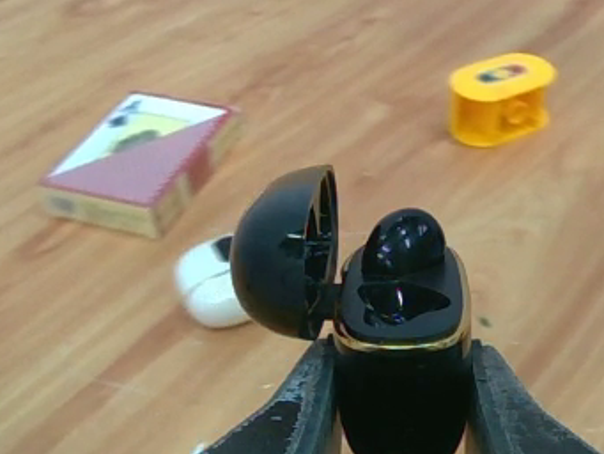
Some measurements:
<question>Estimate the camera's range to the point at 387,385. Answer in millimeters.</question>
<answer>116 millimeters</answer>
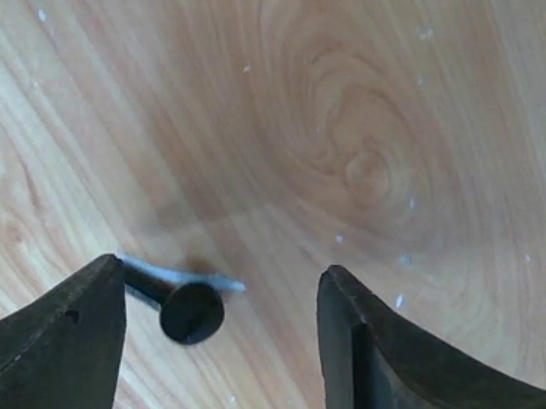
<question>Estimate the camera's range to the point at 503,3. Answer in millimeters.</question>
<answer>115 millimeters</answer>
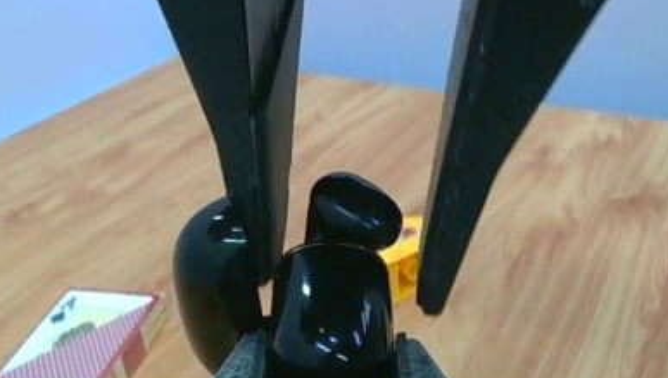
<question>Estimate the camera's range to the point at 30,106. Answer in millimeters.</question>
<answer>802 millimeters</answer>
